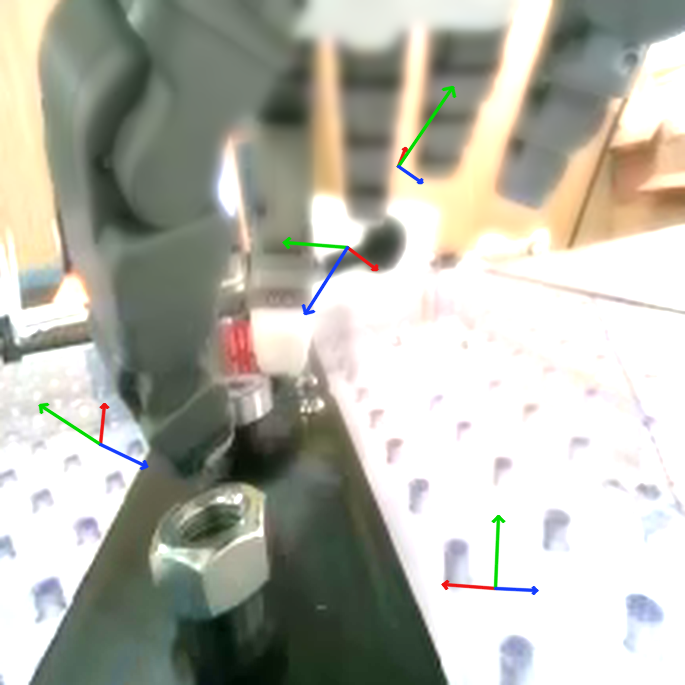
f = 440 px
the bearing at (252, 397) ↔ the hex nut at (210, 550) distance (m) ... 0.066
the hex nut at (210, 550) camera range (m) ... 0.067
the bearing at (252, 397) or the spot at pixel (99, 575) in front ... spot at pixel (99, 575)
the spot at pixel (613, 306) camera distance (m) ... 0.243
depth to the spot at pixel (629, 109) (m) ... 2.768
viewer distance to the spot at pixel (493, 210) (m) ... 2.691
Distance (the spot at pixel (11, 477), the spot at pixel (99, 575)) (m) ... 0.108
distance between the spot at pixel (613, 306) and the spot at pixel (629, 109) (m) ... 3.238
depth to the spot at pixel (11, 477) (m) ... 0.171
